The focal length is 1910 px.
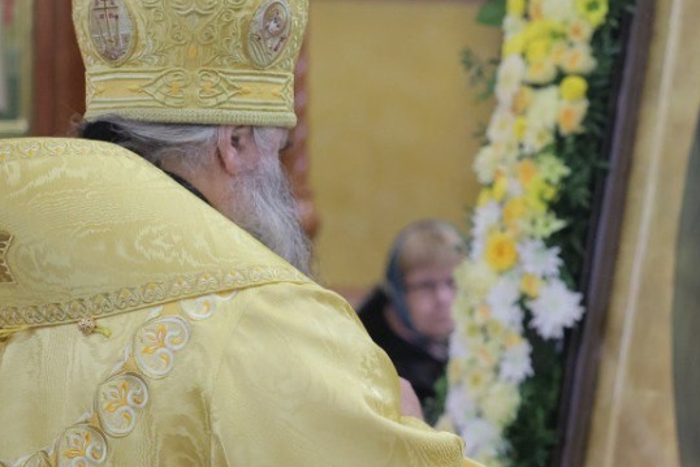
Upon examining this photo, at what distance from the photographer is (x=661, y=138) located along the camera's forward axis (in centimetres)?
363

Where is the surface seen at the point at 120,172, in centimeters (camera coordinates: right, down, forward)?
(-28, -7, 235)

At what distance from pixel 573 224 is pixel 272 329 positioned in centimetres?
156

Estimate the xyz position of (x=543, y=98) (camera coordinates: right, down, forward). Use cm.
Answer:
(38, -27, 374)

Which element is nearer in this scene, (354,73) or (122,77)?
(122,77)

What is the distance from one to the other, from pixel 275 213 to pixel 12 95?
2.21 metres

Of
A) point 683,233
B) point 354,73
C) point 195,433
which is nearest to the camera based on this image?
point 195,433

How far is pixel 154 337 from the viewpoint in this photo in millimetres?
2292

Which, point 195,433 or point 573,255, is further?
point 573,255

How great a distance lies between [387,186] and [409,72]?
607 mm

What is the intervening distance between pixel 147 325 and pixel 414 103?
7.73m

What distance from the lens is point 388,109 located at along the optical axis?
995 centimetres

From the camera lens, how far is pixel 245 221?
2483mm

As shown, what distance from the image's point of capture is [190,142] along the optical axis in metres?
2.47

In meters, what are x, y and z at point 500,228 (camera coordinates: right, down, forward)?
(0.30, -0.01, 3.80)

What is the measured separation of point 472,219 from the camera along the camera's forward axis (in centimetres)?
393

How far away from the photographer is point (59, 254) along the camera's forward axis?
7.66 feet

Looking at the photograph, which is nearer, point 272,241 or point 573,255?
point 272,241

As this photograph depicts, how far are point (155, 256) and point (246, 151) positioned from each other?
0.82ft

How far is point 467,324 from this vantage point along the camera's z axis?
384 centimetres

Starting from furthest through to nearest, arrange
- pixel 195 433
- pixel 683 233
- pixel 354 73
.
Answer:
1. pixel 354 73
2. pixel 683 233
3. pixel 195 433

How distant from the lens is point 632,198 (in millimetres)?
3650
